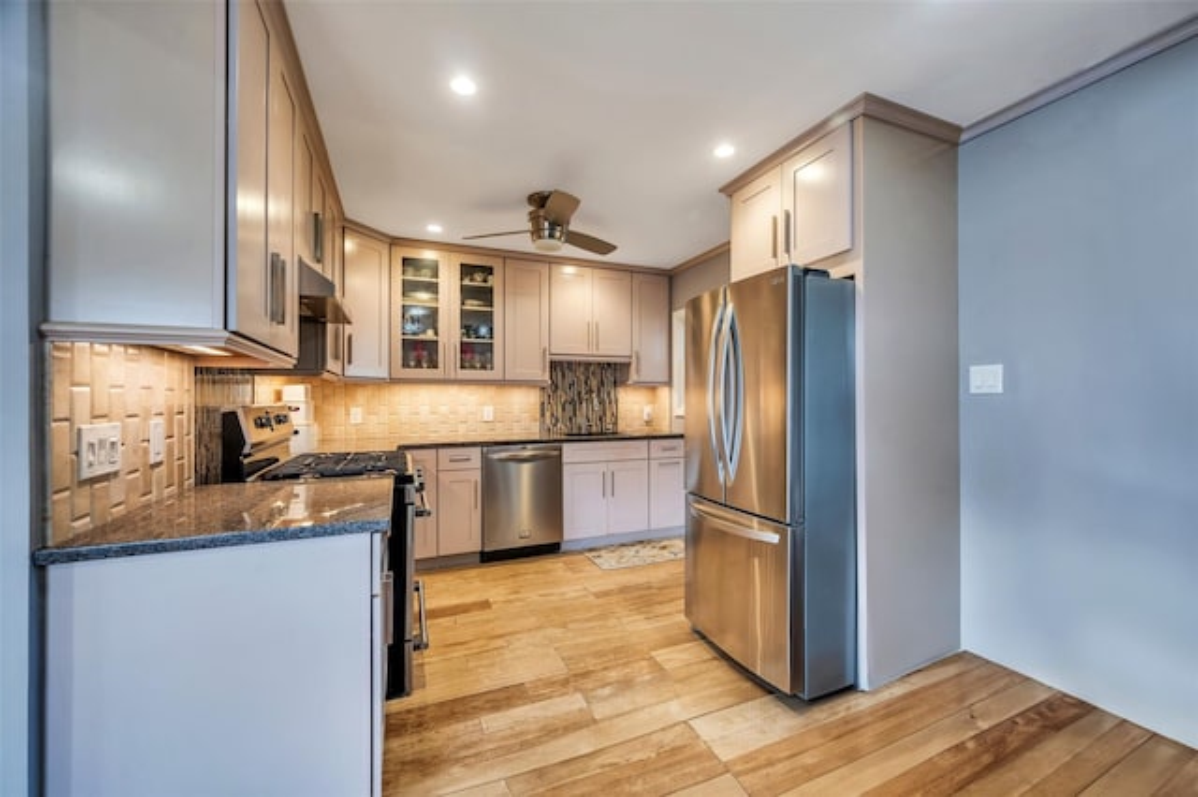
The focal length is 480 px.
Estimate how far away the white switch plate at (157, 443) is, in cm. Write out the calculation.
Edges: (157, 416), (157, 465)
Real span ≈ 14.9 cm
Apparent span = 465 - 416 = 49 px
Depth = focal length * real span / apparent span = 480 * 14.9 / 49 = 146.0 cm
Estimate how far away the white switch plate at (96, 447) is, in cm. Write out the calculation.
Edges: (99, 422), (99, 477)
Real span ≈ 13.2 cm
Apparent span = 477 - 422 = 55 px
Depth = focal length * real span / apparent span = 480 * 13.2 / 55 = 115.2 cm
